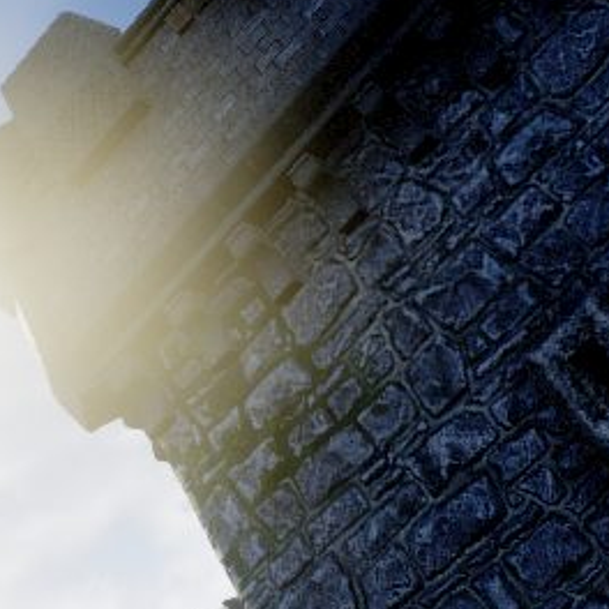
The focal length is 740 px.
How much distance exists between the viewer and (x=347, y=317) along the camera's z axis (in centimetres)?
739

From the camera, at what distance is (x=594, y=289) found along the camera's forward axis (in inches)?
240

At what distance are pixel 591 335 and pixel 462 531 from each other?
6.49ft

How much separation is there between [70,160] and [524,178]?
205 inches

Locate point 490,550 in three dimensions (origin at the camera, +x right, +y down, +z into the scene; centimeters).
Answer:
(152, 192, 647)

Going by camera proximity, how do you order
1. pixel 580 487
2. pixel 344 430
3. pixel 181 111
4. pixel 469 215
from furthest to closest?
pixel 181 111 > pixel 344 430 > pixel 469 215 > pixel 580 487

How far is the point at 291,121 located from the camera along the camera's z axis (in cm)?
746

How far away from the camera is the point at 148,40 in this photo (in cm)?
868

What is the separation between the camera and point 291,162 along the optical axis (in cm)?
748

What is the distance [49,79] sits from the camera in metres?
8.74

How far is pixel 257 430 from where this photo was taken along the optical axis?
780cm

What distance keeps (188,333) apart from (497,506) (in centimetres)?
357

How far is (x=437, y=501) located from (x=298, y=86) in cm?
410

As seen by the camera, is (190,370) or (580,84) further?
(190,370)

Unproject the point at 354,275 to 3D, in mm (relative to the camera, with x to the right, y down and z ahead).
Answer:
(497, -325, 7398)

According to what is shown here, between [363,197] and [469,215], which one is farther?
[363,197]

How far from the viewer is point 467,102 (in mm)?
6921

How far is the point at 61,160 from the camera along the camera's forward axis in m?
8.67

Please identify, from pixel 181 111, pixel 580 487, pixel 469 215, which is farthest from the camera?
pixel 181 111

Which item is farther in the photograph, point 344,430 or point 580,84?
point 344,430

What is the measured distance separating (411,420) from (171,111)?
4307 mm

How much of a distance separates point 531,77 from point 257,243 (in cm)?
321

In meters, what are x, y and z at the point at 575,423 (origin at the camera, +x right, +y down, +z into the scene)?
(2.16, 0.90, 6.07)
